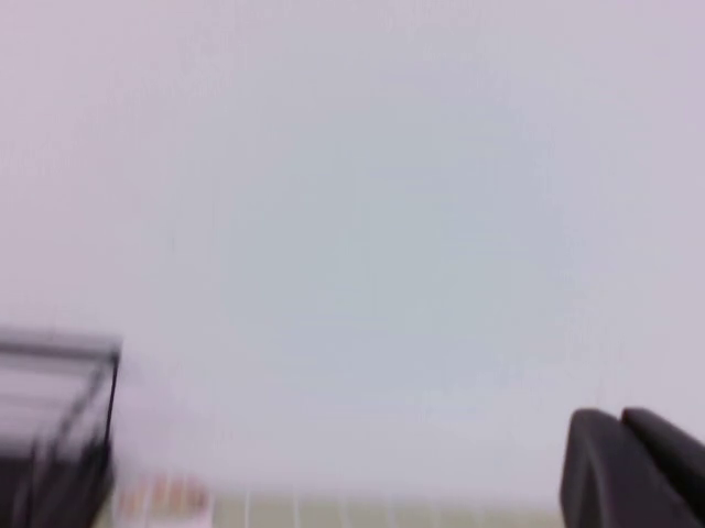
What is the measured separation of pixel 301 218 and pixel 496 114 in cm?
20.9

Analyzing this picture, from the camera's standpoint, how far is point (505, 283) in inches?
26.81

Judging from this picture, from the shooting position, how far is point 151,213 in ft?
2.107

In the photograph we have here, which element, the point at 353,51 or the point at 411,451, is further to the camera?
the point at 411,451

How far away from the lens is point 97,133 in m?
0.618

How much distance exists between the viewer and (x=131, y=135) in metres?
0.620

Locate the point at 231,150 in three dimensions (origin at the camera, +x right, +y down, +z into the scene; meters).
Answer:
(-0.111, -0.121, 0.629)

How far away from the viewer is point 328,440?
703 millimetres

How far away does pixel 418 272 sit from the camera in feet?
2.204

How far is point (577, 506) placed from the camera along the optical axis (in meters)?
0.111

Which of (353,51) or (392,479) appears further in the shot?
(392,479)

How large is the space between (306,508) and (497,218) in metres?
0.342

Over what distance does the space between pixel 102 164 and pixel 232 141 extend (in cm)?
12.2

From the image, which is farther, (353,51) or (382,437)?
(382,437)

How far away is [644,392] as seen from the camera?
28.26 inches

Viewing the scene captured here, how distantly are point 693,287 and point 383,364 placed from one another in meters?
0.327

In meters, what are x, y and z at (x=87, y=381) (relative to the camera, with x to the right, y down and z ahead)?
(-0.263, 0.103, 0.675)

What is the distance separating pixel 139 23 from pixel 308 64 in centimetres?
15.2

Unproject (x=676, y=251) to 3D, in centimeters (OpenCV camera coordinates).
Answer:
(33.0, -2.8, 68.1)

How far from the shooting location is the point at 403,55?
0.612 metres

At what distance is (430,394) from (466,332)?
7.6 cm
